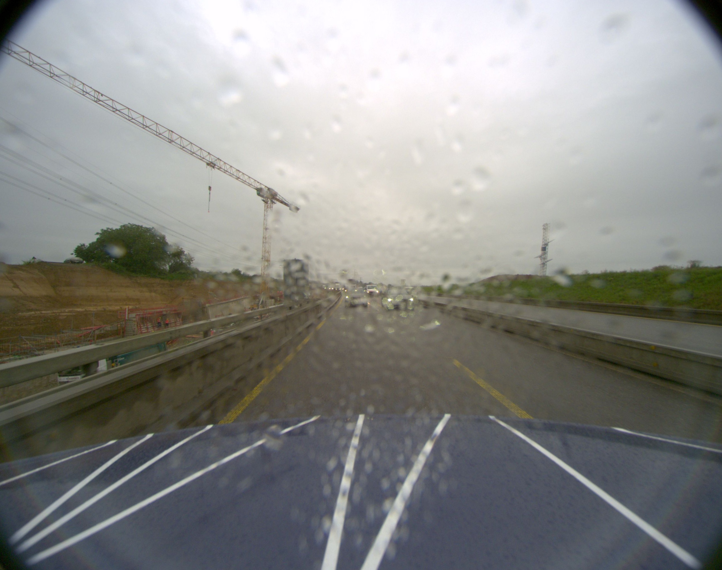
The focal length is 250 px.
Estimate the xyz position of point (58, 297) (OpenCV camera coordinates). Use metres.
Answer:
(-59.36, 1.91, 49.44)

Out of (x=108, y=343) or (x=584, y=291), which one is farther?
(x=108, y=343)

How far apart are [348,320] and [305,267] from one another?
3408 millimetres

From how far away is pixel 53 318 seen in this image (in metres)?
41.8

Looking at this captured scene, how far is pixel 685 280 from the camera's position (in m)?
16.2

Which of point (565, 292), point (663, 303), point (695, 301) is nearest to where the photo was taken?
point (695, 301)

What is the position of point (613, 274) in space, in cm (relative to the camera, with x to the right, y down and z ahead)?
(2208, -122, 2232)

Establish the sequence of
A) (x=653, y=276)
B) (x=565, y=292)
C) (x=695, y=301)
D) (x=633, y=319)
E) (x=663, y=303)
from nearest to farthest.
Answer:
1. (x=633, y=319)
2. (x=695, y=301)
3. (x=663, y=303)
4. (x=653, y=276)
5. (x=565, y=292)

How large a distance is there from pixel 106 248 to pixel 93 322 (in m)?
41.2

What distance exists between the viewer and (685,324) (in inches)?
366

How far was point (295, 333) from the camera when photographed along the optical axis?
8.04 meters

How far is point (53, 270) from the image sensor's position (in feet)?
178

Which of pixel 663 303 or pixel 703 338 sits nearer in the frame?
pixel 703 338

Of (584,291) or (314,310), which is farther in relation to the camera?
(584,291)

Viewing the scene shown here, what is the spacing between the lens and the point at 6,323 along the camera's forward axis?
37.9m

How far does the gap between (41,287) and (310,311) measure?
7000 cm

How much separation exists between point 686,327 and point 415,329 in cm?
930

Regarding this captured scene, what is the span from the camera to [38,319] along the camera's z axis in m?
40.5

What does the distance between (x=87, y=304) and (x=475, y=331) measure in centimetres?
7807

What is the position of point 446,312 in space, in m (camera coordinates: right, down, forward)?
(4.45, 1.34, 13.49)

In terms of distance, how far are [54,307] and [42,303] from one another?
1633mm

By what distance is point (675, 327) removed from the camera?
878cm

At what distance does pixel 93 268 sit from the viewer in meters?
60.5
